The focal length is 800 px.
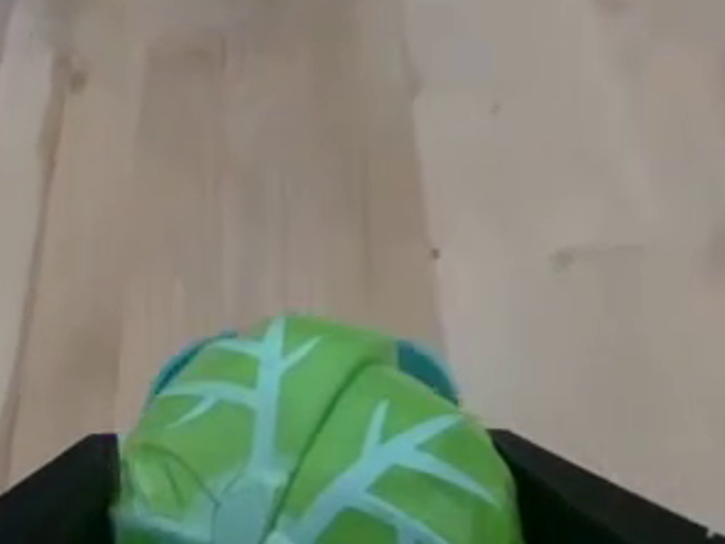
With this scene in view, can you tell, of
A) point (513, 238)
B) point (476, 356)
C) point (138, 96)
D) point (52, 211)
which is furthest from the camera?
point (138, 96)

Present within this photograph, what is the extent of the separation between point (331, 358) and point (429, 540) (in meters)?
0.022

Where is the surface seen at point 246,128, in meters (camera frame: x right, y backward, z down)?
(-0.060, -0.406, -0.072)

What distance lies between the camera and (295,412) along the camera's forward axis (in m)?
0.082

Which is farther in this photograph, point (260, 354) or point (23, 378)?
point (23, 378)

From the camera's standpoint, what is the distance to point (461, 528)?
0.078 m

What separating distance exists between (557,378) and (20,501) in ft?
0.875

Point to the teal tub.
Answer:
(427,366)

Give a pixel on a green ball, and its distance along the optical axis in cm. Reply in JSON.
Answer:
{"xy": [317, 532], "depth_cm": 7.6}

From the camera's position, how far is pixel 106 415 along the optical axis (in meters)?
0.326

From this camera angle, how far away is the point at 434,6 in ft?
1.431

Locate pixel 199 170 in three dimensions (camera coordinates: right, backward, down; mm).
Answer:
(-82, -395, -51)

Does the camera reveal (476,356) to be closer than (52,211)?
Yes

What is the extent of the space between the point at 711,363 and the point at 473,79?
0.172 m

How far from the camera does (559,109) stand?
0.389m

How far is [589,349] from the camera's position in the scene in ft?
1.061

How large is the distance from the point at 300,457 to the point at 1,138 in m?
0.408

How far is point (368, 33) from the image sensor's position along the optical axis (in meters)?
0.431

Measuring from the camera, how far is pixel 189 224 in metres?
0.377
